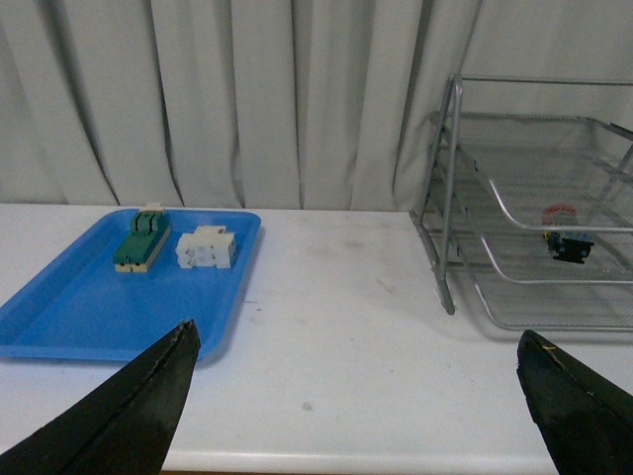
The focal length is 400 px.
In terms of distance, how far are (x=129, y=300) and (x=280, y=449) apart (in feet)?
0.976

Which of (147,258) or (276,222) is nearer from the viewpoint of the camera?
(147,258)

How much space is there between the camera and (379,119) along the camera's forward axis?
64.6 centimetres

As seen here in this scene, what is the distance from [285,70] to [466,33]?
0.901 ft

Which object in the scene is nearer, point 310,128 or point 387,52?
point 387,52

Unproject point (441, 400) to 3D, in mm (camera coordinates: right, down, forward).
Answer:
(125, 157, 393)

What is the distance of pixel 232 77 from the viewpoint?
0.619 meters

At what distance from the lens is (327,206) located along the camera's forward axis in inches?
29.64

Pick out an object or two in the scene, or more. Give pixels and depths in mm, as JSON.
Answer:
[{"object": "white block component", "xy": [205, 247], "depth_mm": 567}, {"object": "flat blue plastic tray", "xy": [59, 317], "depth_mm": 495}, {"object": "green flat component", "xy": [138, 245], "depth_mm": 582}]

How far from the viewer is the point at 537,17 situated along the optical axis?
1.858ft

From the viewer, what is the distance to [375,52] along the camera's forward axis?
23.17 inches

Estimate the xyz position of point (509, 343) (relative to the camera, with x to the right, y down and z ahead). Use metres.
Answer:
(0.227, 0.118, 0.460)

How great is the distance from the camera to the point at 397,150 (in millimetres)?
685

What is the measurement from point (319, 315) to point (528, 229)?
0.846 ft

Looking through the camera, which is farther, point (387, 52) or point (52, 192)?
point (52, 192)

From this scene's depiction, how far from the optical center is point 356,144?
68.4 centimetres

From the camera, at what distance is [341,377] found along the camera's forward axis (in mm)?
417

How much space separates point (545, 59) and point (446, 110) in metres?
0.193
